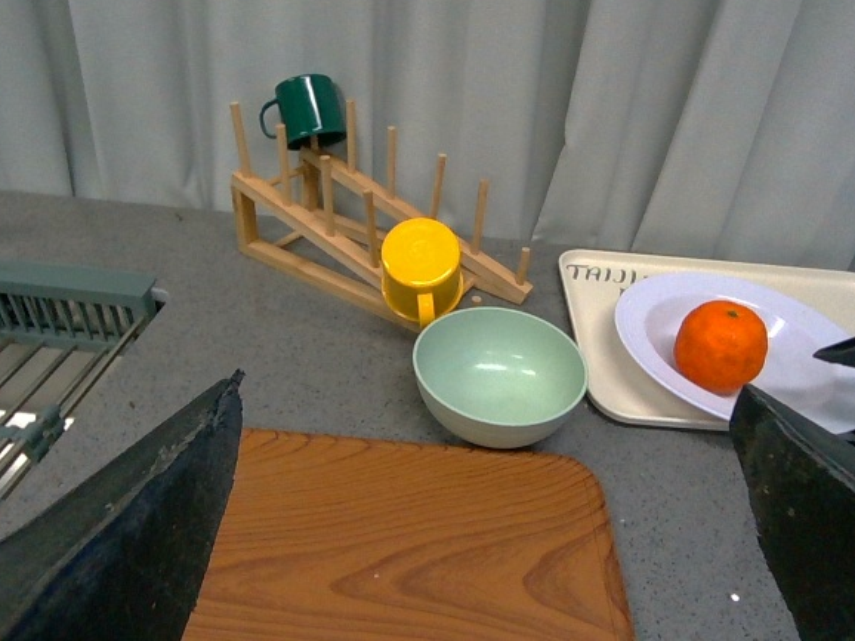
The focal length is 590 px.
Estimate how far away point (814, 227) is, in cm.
69.7
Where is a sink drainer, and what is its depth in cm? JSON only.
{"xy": [42, 329], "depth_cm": 64.3}
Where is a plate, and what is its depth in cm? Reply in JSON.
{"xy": [650, 320], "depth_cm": 59.2}
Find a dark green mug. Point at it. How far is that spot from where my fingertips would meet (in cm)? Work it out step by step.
Where the fingertips would meet: at (486, 401), depth ≈ 10.2 cm
Dark green mug: at (309, 110), depth ≈ 66.3 cm
Forward = object depth - fingertip depth = 66.3 - 10.2 = 56.1 cm
Right of the fingertips ≈ -14.1 cm
Down from the fingertips ≈ -22.5 cm
Distance = √(forward² + right² + down²) = √(56.1² + (-14.1)² + (-22.5)²) = 62.1 cm
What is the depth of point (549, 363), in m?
0.506
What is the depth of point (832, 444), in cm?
8.1
